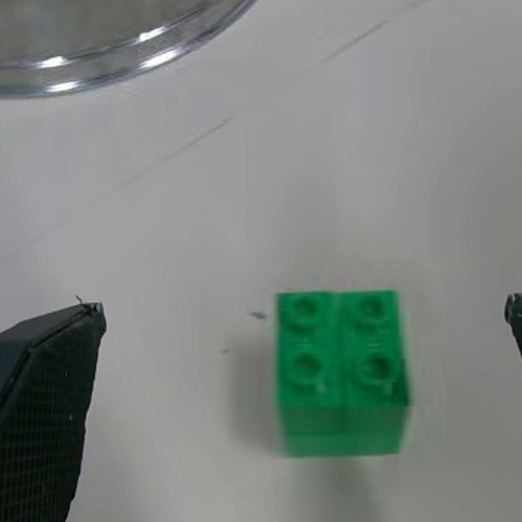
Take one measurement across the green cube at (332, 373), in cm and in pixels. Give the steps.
Real size ≈ 3.1 cm
Edges: (276, 374), (408, 372)
Size in pixels = √((408 − 276)² + (374 − 372)²) = 132 px
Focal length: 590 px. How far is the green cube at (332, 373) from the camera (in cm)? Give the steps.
Depth = focal length × real size / size in pixels = 590 × 3.1 / 132 = 13.9 cm
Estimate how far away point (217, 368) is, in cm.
19.1
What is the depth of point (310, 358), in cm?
14.0
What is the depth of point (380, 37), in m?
0.288
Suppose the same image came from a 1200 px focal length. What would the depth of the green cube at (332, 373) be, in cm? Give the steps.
Depth = focal length × real size / size in pixels = 1200 × 3.1 / 132 = 28.2 cm
